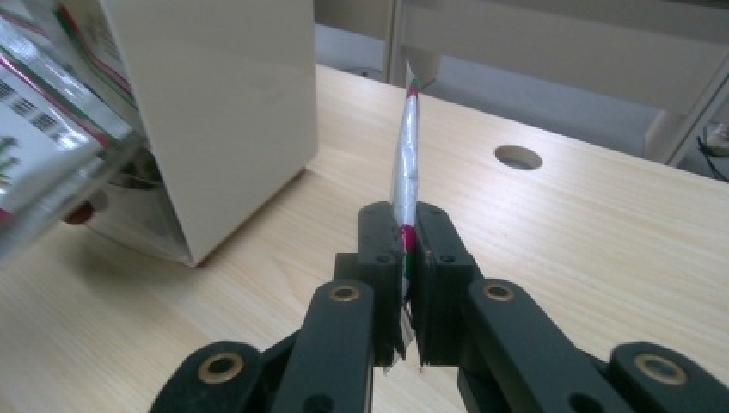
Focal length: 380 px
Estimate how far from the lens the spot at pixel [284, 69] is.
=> Roughly 25.6 cm.
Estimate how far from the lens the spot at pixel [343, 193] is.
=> Roughly 33.1 cm.
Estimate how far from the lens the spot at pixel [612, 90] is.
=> Roughly 128.7 cm.
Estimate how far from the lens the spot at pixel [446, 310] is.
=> Roughly 7.7 cm.
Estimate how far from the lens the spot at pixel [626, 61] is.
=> Roughly 122.3 cm.
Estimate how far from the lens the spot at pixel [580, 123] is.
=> Roughly 172.8 cm.
